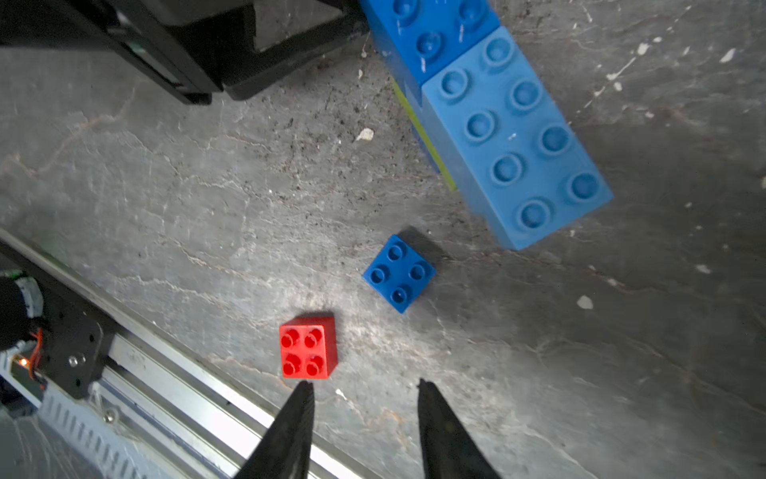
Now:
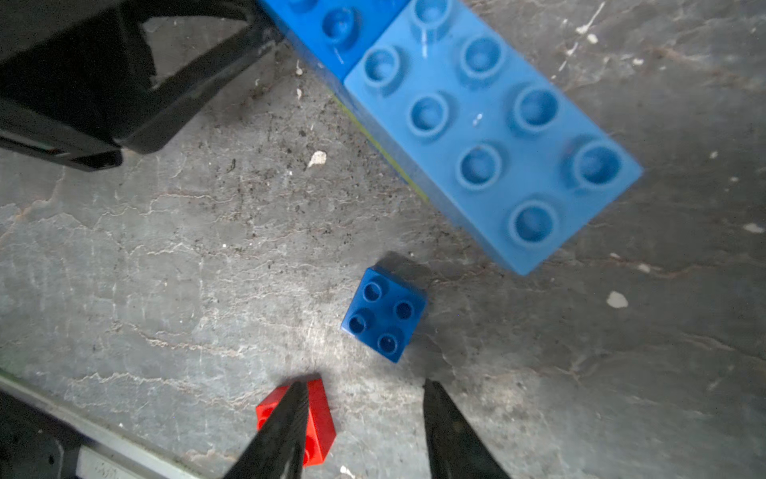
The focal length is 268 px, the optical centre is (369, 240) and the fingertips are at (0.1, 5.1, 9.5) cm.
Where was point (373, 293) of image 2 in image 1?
[394, 254]
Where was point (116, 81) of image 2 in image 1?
[238, 39]
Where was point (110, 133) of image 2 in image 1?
[221, 79]
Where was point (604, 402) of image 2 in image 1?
[556, 378]
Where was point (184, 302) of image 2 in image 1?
[226, 232]
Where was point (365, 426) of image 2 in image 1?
[363, 362]
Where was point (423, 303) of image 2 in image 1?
[432, 272]
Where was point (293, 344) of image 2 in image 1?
[315, 285]
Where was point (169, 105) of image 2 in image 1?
[270, 67]
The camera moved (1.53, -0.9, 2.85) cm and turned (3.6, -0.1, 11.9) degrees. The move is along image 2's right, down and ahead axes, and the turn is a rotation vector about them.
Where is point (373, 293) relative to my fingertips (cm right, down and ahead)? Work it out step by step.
In image 1: (394, 254)
Lens distortion: small, but non-square pixels can throw off triangulation
Estimated depth ≈ 12.7 cm
Right of the camera ≈ 0.2 cm
Down from the camera ≈ 2.3 cm
From the fingertips = (right, down, depth) - fingertips = (0.2, 2.3, 12.7) - (0.1, 5.1, 9.5) = (0.1, -2.8, 3.2) cm
If I closed now, would that point be between the fingertips? no
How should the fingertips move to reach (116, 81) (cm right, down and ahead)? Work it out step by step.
In image 1: (238, 39)
Lens distortion: small
Without the rotation = (238, 39) rotated by (-3.6, 0.1, -11.9) degrees = (208, 94)
Shift in x = 208 - 116 = 92 px
Pixels from centre = 208 - 369 = -161 px
Depth = (focal length · move right - pixels from centre · move ahead) / shift = (268 · 1.53 - (-161) · 2.85) / 92 = (410.04 - (-458.85)) / 92 = 868.89 / 92 = 9.4 cm
Right of the camera ≈ -8.9 cm
Down from the camera ≈ -5.2 cm
From the fingertips = (right, down, depth) - fingertips = (-8.9, -5.2, 9.4) - (0.1, 5.1, 9.5) = (-9.0, -10.3, -0.1) cm
If I closed now, would that point be between the fingertips? no
